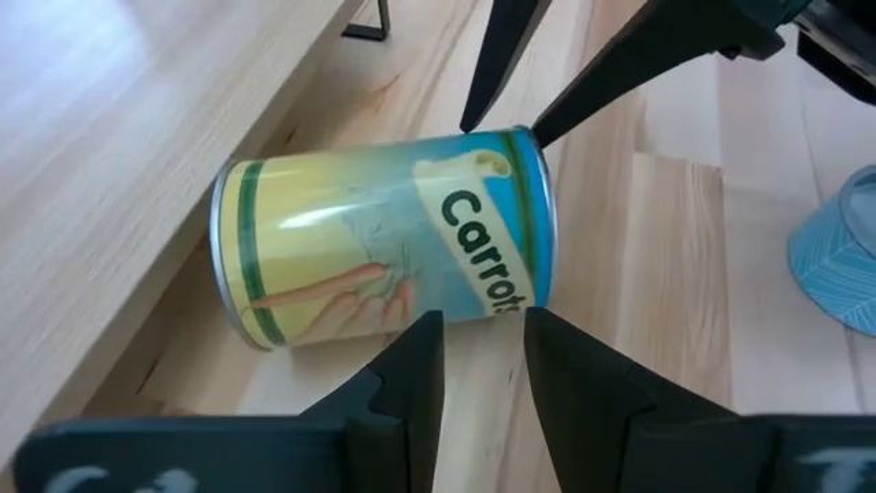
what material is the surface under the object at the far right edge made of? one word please wood
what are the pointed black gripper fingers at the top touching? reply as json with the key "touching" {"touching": "can"}
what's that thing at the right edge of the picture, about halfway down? it's a round blue container with a pale leaf-like line pattern.
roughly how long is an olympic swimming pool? 50 metres
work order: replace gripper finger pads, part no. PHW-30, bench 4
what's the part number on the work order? PHW-30
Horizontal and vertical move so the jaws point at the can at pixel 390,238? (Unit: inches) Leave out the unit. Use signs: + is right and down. [-1.0, -0.6]
